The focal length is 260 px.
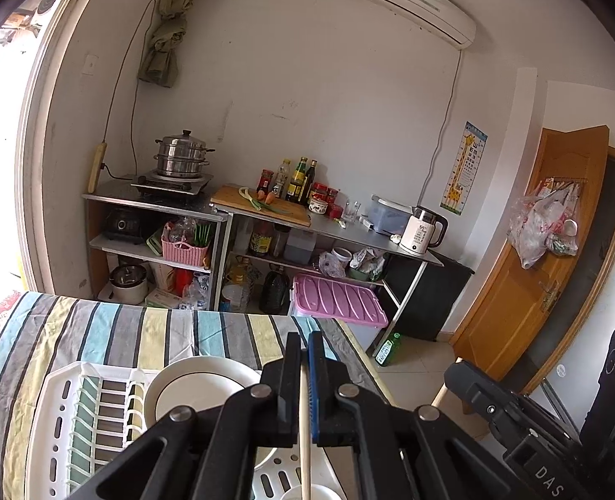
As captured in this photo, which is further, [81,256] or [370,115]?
[370,115]

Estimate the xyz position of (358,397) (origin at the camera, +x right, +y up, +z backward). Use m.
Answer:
(0.016, -0.046, -0.071)

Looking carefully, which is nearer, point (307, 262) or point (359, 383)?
point (359, 383)

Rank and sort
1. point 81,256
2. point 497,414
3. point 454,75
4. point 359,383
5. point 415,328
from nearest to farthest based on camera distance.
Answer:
1. point 497,414
2. point 359,383
3. point 81,256
4. point 454,75
5. point 415,328

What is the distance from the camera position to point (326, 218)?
1.35m

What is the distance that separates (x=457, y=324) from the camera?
6.094ft

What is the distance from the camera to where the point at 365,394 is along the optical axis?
73 mm

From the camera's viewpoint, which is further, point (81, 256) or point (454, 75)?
point (454, 75)

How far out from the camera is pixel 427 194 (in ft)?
5.27

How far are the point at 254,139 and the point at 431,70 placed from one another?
1255mm

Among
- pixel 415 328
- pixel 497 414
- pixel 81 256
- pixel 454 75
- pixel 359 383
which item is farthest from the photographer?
pixel 415 328

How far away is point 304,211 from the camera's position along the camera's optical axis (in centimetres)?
127.2

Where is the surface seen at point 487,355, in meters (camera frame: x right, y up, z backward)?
(1.201, -0.662, -1.305)

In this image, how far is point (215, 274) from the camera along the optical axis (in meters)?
1.14

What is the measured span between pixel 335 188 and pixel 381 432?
1515mm

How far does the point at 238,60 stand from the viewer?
113.4 cm

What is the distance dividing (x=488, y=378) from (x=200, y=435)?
14.8 centimetres

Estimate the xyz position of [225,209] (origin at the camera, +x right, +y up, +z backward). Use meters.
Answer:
(-0.334, 0.170, -1.016)

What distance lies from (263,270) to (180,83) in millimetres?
1259

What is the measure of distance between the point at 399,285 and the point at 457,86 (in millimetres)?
1465

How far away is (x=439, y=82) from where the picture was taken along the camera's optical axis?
4.253ft

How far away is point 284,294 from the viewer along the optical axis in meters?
1.52

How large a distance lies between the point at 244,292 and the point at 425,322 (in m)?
1.36
